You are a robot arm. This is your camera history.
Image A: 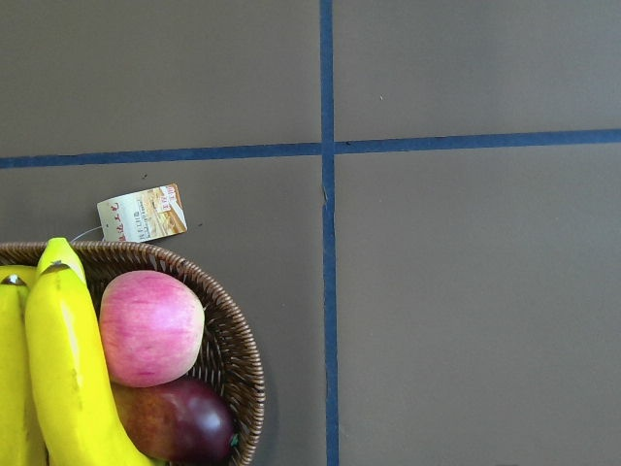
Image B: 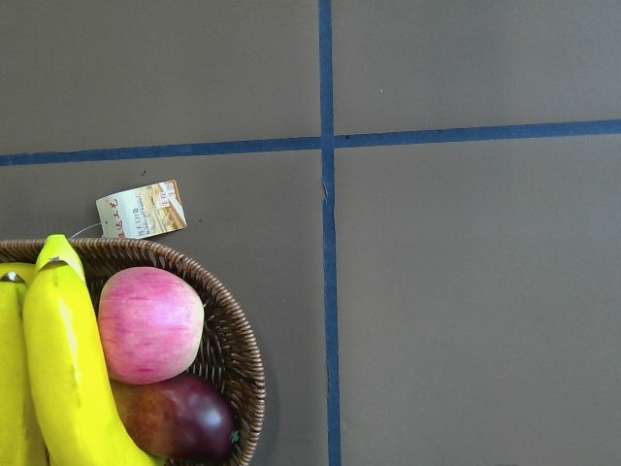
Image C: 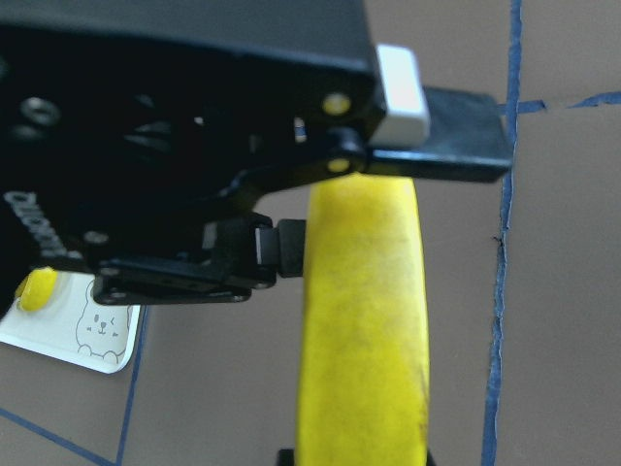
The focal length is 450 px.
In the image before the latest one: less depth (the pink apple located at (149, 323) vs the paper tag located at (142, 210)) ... the pink apple
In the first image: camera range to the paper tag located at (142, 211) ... 38 centimetres
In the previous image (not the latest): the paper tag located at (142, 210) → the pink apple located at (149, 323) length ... 12 centimetres
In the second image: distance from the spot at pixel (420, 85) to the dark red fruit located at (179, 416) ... 30 centimetres
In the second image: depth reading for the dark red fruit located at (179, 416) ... 32 centimetres
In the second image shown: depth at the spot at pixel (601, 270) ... 33 centimetres
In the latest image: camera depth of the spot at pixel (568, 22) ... 36 centimetres
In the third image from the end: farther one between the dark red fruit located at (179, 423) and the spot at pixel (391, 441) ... the spot at pixel (391, 441)
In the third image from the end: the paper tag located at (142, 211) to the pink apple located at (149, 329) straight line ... 12 centimetres
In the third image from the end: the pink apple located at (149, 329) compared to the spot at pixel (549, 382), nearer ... the pink apple located at (149, 329)
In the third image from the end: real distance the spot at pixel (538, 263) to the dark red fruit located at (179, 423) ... 29 centimetres
